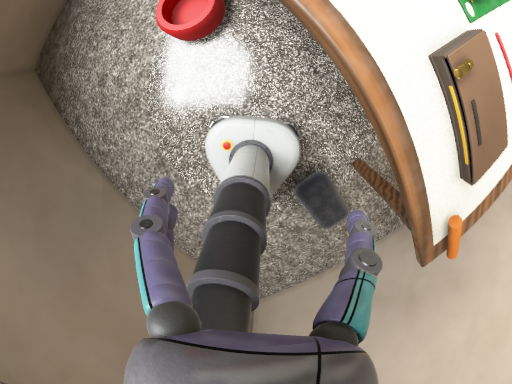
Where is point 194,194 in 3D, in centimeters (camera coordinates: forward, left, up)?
(120.9, 39.2, -1.6)

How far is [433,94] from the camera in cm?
22.1

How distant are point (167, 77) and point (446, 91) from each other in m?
1.158

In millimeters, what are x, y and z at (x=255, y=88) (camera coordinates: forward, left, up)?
(899, 3, 524)

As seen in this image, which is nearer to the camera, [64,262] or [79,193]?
[64,262]

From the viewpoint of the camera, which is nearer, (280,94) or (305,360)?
(305,360)

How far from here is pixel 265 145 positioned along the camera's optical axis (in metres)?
0.775

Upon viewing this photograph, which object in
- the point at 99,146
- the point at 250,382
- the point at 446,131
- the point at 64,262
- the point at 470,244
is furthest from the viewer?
the point at 99,146

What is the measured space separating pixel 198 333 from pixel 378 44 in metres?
0.369

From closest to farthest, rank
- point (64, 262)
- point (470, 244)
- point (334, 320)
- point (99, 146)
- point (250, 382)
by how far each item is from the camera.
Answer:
point (250, 382)
point (334, 320)
point (64, 262)
point (470, 244)
point (99, 146)

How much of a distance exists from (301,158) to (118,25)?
1.442 m

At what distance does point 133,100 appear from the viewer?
928 mm

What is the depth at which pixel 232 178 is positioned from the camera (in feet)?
1.574

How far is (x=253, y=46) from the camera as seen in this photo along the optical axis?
31.20 inches

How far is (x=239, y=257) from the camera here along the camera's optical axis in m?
0.284

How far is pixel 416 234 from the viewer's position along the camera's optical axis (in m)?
0.381

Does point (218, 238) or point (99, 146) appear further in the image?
point (99, 146)

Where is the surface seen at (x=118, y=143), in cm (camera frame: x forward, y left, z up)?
(105.8, 91.7, 32.4)

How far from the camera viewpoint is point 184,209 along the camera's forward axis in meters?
1.269

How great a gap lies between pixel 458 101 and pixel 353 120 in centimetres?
80.4

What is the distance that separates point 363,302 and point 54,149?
1674 mm

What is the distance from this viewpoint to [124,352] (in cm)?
61.5

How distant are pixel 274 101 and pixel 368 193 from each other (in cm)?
82.6
